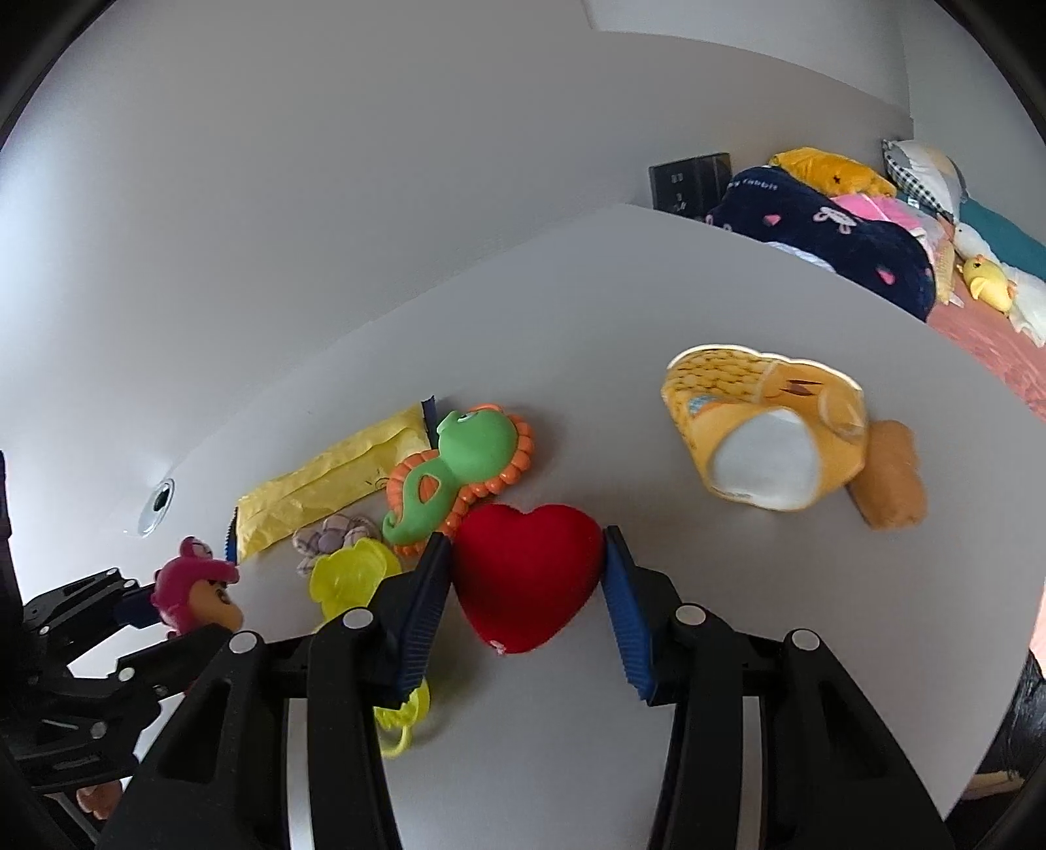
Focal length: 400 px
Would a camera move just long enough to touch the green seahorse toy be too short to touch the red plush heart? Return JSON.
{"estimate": "no"}

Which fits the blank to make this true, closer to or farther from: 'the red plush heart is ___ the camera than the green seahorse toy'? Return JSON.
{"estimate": "closer to"}

